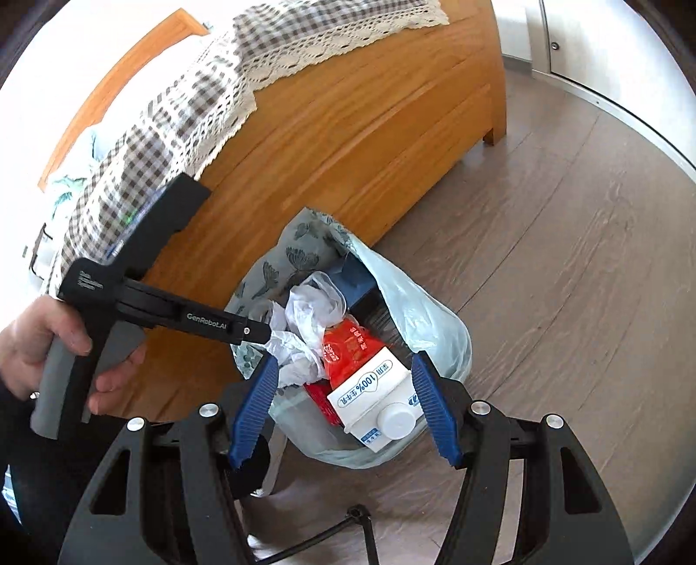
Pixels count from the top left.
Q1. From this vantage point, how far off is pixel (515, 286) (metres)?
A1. 0.410 metres

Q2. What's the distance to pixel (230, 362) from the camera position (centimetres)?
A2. 43.9 centimetres

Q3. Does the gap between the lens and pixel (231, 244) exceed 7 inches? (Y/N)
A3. Y

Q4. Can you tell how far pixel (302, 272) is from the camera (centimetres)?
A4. 38.0 centimetres

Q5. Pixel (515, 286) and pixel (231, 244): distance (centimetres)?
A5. 45.8 centimetres

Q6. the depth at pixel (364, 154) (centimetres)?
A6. 33.3 centimetres

